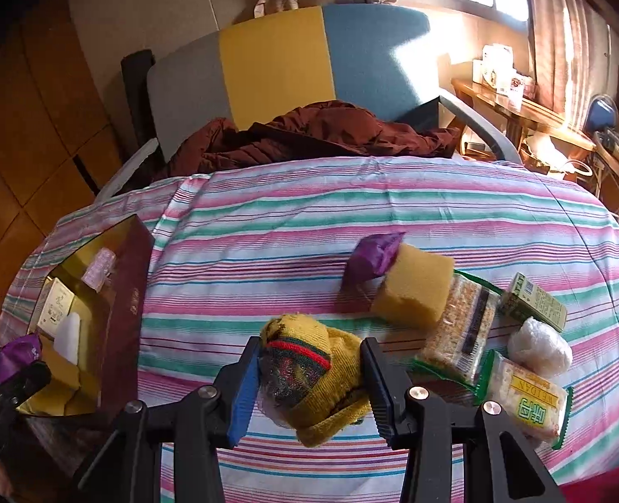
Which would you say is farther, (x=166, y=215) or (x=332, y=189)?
(x=166, y=215)

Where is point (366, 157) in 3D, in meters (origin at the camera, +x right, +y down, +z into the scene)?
(0.095, -0.160, 0.405)

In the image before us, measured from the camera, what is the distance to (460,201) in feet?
0.993

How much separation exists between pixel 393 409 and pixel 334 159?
1.306ft

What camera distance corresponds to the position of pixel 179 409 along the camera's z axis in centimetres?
5.9

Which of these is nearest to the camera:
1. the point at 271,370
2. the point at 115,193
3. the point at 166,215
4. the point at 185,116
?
the point at 271,370

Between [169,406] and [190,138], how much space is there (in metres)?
0.654

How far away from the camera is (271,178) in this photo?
1.280 feet

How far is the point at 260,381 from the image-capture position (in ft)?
0.318

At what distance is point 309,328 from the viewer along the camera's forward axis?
109 mm

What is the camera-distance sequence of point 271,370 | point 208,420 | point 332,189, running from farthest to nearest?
point 332,189 → point 271,370 → point 208,420

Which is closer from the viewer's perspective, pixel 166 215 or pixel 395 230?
pixel 395 230

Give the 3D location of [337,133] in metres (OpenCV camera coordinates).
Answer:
(0.056, -0.241, 0.481)

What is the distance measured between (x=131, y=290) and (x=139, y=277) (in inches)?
1.18

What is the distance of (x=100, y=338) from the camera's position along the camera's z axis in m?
0.240

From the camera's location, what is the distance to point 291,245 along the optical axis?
0.949ft

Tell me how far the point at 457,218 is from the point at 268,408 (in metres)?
0.298

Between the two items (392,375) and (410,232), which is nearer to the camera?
(392,375)

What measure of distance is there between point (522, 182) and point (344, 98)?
0.655m

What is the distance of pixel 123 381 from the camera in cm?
16.9

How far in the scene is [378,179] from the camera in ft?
1.148

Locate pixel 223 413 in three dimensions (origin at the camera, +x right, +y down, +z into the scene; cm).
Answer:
(-2.7, 4.8, 6.3)

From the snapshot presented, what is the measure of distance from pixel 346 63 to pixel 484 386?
92.4 centimetres
